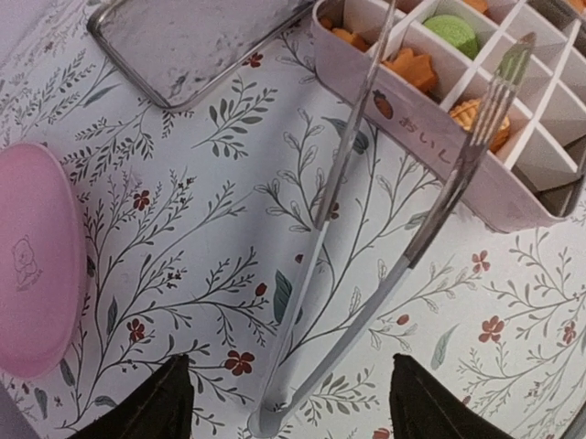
(1) So how far away from us is point (307, 225) in this picture? Answer in a sentence.
Solution: Point (307, 225) is at a depth of 18.6 cm.
(2) Kindly provide the distance between point (307, 225) and point (412, 128). Answer in a sentence.
Solution: Taking depth into account, point (307, 225) and point (412, 128) are 8.4 cm apart.
(3) For this image, determine the depth of point (93, 276). Answer in a sentence.
Solution: The distance from the camera to point (93, 276) comes out to 19.6 cm.
(4) Is point (309, 48) in front of point (374, 83), as seen from the camera? Reply YES or NO.
Solution: NO
(5) Tell me which of point (274, 253) and point (137, 60) is more distant from the lens. Answer in a sentence.
Solution: When point (274, 253) and point (137, 60) are compared by camera distance, the farther is point (137, 60).
(6) How far are point (309, 48) and point (274, 253) from each other? Answer in a sentence.
Solution: A straight line from point (309, 48) to point (274, 253) would be 14.6 cm long.
